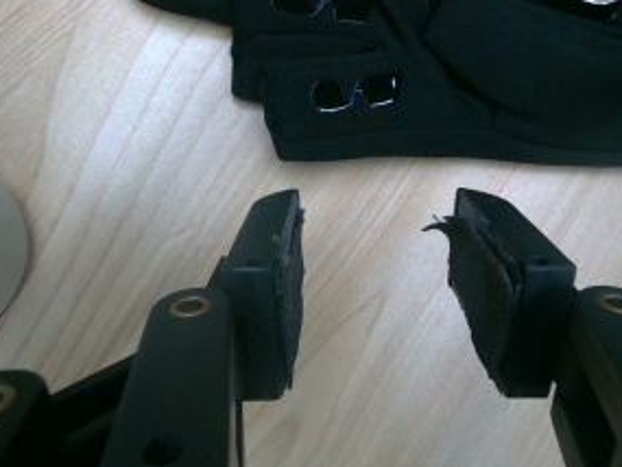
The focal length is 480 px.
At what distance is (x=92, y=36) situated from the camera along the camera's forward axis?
166mm

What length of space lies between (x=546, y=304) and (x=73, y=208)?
0.467 ft

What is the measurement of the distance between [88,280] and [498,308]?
0.413 feet

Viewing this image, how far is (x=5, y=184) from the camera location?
0.157m

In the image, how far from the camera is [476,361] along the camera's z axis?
0.505 feet

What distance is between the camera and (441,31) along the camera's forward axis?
0.156 metres

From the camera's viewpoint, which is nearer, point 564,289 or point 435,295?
point 564,289

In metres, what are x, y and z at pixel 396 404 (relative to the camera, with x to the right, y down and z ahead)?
(0.028, 0.056, 0.151)

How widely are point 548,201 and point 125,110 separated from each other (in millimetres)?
149

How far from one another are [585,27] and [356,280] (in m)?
0.119

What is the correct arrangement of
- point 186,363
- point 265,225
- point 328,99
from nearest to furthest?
1. point 186,363
2. point 265,225
3. point 328,99

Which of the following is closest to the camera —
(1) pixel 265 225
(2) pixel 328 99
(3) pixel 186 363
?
(3) pixel 186 363

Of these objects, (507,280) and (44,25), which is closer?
(507,280)

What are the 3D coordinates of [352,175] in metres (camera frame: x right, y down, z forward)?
(0.015, -0.020, 0.162)

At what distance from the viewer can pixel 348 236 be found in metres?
0.159

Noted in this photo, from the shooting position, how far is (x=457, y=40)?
156 millimetres

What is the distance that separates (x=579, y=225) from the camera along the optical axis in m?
0.162

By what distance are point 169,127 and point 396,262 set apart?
88 millimetres

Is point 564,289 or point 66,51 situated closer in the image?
point 564,289

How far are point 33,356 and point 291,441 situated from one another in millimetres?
83

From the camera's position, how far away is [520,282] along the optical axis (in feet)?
0.251

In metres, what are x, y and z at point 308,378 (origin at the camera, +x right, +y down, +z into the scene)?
(0.000, 0.046, 0.152)

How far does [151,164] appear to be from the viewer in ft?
0.526
